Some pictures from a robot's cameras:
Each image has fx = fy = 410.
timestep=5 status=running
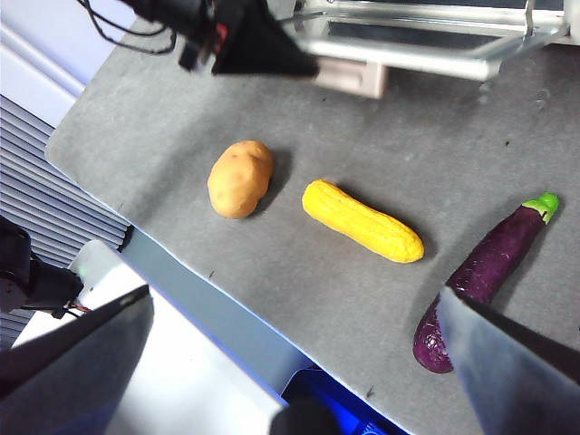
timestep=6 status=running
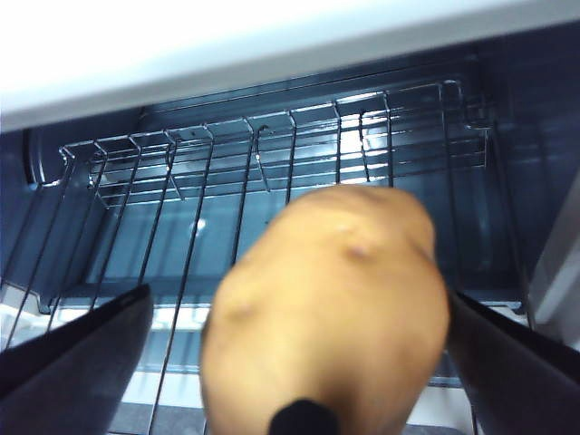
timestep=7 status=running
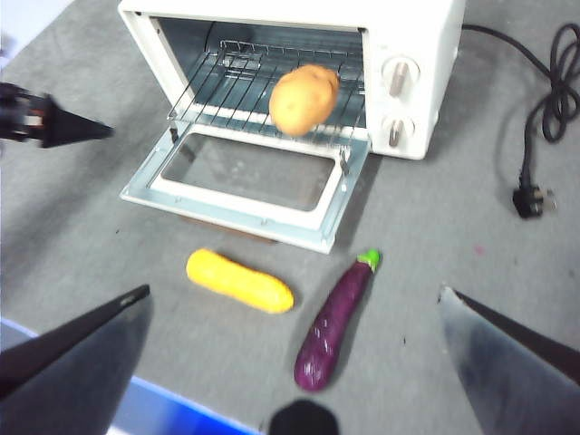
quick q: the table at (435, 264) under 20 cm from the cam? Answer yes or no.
no
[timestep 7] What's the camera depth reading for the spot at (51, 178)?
62.0 cm
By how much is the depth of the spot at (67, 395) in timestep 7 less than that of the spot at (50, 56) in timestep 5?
119.5 cm
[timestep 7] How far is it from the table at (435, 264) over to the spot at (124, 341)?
39.3 cm
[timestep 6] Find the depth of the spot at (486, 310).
11.3 cm
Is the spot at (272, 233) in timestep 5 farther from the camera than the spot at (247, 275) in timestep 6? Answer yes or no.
yes
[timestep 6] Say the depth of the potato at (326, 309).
8.3 cm
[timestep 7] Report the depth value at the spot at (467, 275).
43.6 cm
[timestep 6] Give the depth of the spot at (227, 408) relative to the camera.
8.2 cm
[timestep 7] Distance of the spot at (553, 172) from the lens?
48.6 cm
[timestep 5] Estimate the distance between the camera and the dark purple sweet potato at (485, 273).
29.9 cm
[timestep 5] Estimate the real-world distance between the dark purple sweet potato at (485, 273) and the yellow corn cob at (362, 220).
10.8 cm
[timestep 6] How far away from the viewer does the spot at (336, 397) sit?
7.7 cm
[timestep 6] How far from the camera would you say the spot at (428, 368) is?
9.0 cm
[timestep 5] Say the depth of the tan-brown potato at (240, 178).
43.2 cm
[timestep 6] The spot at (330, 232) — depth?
9.5 cm
